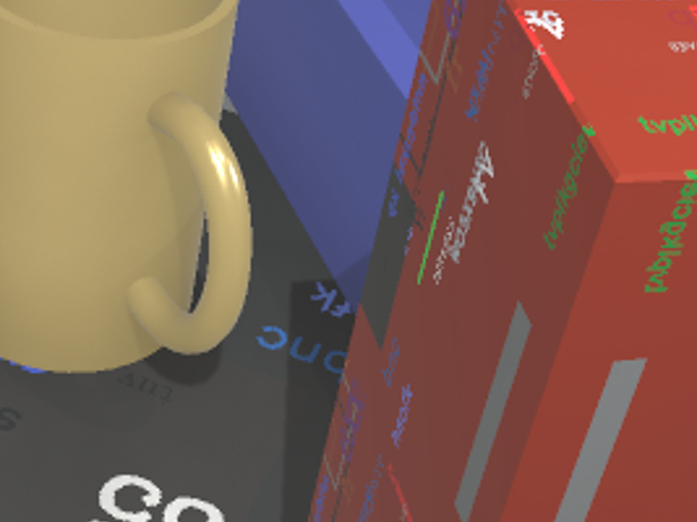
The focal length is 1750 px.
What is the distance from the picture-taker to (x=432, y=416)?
0.297 metres

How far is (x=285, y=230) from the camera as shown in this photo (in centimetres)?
51.4

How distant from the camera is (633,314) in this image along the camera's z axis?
24.8 centimetres

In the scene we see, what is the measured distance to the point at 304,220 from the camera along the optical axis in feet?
1.693

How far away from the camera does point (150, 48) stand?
39.5 cm

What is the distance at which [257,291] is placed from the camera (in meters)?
0.492

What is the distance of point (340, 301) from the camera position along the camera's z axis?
49.5 cm
